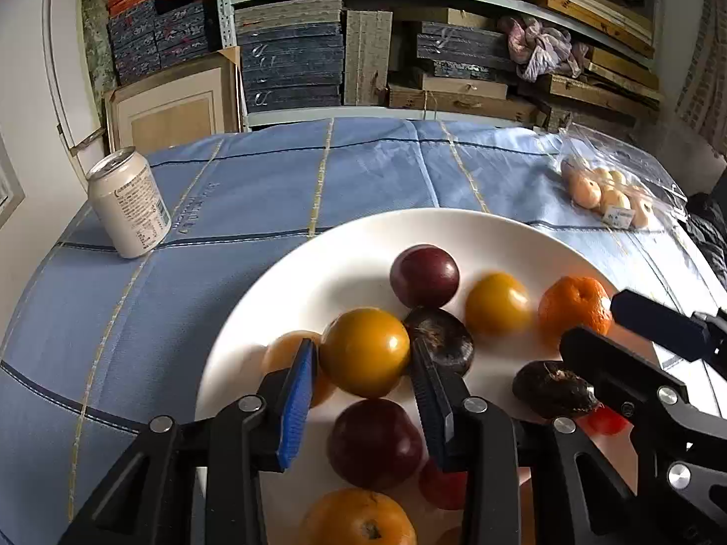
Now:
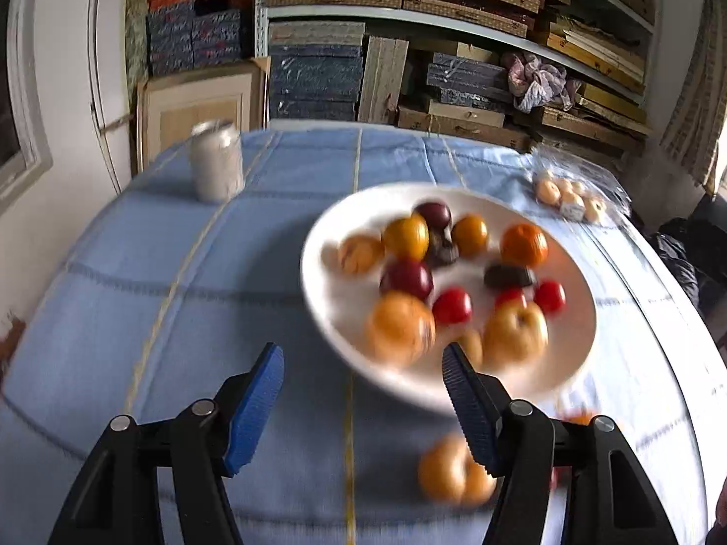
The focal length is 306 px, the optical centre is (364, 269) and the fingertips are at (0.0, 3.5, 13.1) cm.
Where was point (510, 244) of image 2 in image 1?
[557, 315]
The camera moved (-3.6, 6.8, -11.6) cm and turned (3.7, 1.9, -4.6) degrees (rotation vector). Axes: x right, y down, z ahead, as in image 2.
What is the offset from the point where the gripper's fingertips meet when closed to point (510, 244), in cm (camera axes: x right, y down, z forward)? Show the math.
In image 1: (557, 315)
Lens distortion: too large to triangulate
Depth ≈ 26.2 cm
Right of the camera ≈ 13.7 cm
Down from the camera ≈ -2.3 cm
From the fingertips = (right, down, depth) - fingertips = (13.7, -2.3, 26.2) - (0.0, 3.5, 13.1) = (13.7, -5.8, 13.1) cm
Between the fingers? no
